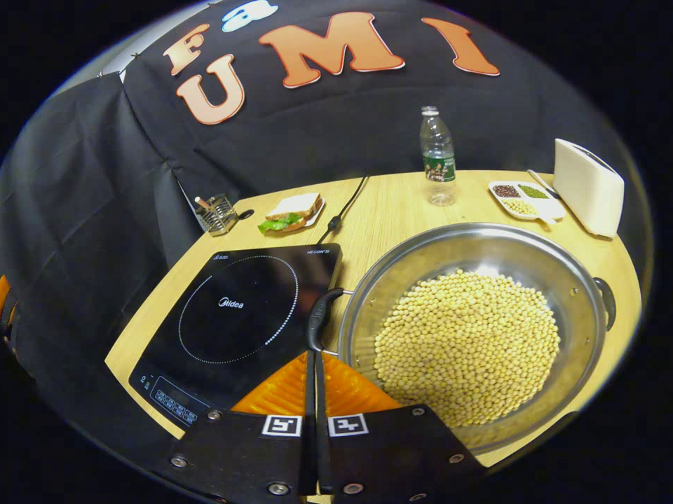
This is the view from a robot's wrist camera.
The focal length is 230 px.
Could you check which is nearer to the camera, the spot at (401, 413) or the spot at (465, 166)? spot at (401, 413)
what is distance of the spot at (125, 264) to the camera
Use m. A rough figure will do. Just the number. 0.53
Find which of the spot at (271, 199) and the spot at (470, 187) lies farther from the camera. spot at (271, 199)
How far into the scene is the spot at (171, 390), counting from the camera, in m? A rough figure will do. Just the number. 0.17
Measure the straight-line distance from the spot at (125, 264) to the spot at (165, 203). Use m. A rough figure will do. Just the number. 0.33
Please report the distance between the lens and the spot at (165, 203). Use m. A rough figure will do. Just the number. 0.69
Estimate, in the real 3D scene, the distance from the spot at (171, 390) to the spot at (465, 166). Use m. A rough figure will do. Just the number. 0.89
